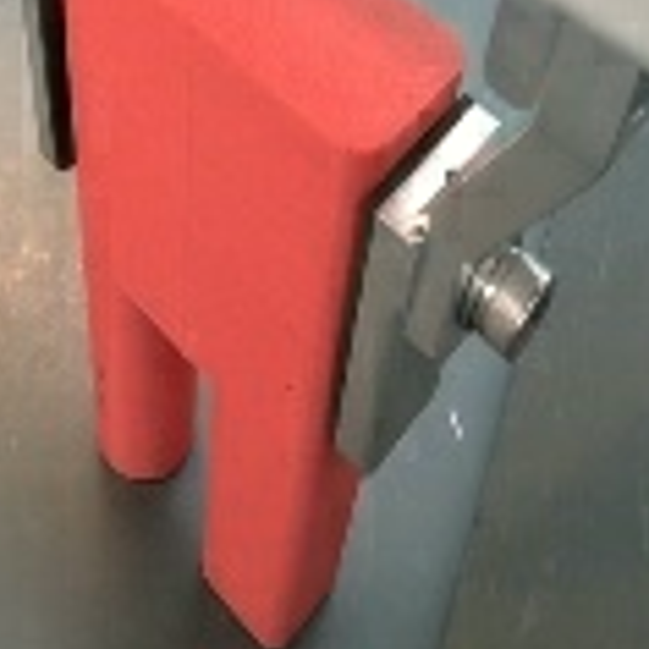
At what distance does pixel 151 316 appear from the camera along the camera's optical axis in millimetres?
155

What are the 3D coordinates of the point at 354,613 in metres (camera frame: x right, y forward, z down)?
(0.006, 0.186, 0.047)

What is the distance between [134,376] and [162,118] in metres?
0.058

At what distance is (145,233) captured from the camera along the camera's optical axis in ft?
0.477

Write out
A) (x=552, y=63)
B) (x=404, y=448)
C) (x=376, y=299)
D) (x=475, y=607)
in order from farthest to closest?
(x=404, y=448) → (x=475, y=607) → (x=376, y=299) → (x=552, y=63)

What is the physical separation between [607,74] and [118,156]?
77mm

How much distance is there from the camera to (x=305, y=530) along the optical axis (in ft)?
0.513

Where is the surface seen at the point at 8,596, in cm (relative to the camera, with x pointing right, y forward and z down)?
(-6.7, 17.2, 4.3)

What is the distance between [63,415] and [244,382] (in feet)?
0.236

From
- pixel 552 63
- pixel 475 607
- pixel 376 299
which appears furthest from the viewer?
pixel 475 607

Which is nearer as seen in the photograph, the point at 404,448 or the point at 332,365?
the point at 332,365

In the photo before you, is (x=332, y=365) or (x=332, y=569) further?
(x=332, y=569)

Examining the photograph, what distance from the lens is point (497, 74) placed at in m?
0.108

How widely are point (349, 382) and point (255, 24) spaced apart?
42 mm

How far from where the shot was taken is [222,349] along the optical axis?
144 millimetres

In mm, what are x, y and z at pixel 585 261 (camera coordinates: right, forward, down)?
(63, 224, -11)

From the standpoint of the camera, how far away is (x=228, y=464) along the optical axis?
0.160 m

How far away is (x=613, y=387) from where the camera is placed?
0.192m

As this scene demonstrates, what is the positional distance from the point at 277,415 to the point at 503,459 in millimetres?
75

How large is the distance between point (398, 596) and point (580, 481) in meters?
0.041

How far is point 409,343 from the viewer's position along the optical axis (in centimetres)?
12.7

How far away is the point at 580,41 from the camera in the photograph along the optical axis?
9.6 cm
